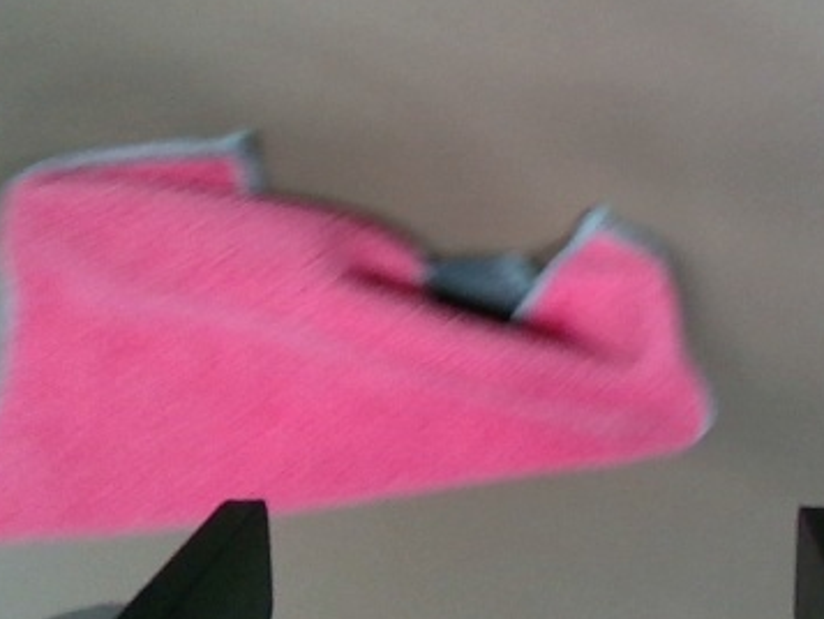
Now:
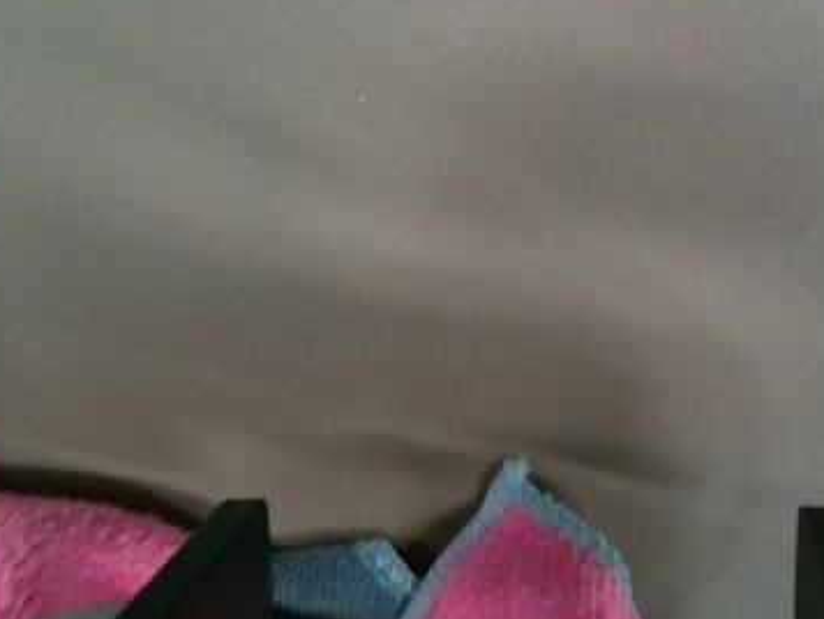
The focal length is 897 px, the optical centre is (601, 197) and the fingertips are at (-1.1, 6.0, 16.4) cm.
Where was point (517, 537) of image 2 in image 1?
[601, 246]
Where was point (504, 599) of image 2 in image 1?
[592, 278]
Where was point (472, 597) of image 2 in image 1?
[573, 276]
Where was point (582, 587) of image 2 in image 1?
[638, 273]
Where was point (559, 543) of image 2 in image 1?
[627, 247]
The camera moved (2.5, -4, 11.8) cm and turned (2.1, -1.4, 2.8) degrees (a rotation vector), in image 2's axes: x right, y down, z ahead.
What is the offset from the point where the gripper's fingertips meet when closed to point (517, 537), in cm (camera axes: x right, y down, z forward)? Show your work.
Same point in image 1: (601, 246)
Lens distortion: small
With the camera's turn undone = (601, 246) rotated by (-2.1, 1.4, -2.8) degrees = (626, 278)
Shift in y = 278 − 537 = -259 px
Pixels from centre = 278 − 197 = 81 px
Depth = (focal length × move down − pixels from centre × move ahead) ÷ shift = (897 × (-4) − 81 × 11.8) ÷ (-259) = (-3588 − 955.8) ÷ (-259) = -4543.8 ÷ (-259) = 17.5 cm
Right of the camera = (x − centre x) × depth ÷ focal length = (517 − 601) × 17.5 ÷ 897 = -1.6 cm
Down from the camera = (y − centre y) × depth ÷ focal length = (537 − 197) × 17.5 ÷ 897 = 6.6 cm
From the fingertips = (right, down, depth) − fingertips = (-1.6, 6.6, 17.5) − (-1.1, 6.0, 16.4) = (-0.5, 0.6, 1.1) cm
Between the fingers? maybe
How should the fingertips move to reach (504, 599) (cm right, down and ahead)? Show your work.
Same point in image 1: (592, 278)
Lens distortion: small
With the camera's turn undone = (592, 278) rotated by (-2.1, 1.4, -2.8) degrees = (619, 311)
Shift in y = 311 − 599 = -288 px
Pixels from centre = 311 − 197 = 114 px
Depth = (focal length × move down − pixels from centre × move ahead) ÷ shift = (897 × (-4) − 114 × 11.8) ÷ (-288) = (-3588 − 1345.2) ÷ (-288) = -4933.2 ÷ (-288) = 17.1 cm
Right of the camera = (x − centre x) × depth ÷ focal length = (504 − 601) × 17.1 ÷ 897 = -1.8 cm
Down from the camera = (y − centre y) × depth ÷ focal length = (599 − 197) × 17.1 ÷ 897 = 7.7 cm
From the fingertips = (right, down, depth) − fingertips = (-1.8, 7.7, 17.1) − (-1.1, 6.0, 16.4) = (-0.7, 1.7, 0.7) cm
Between the fingers? no
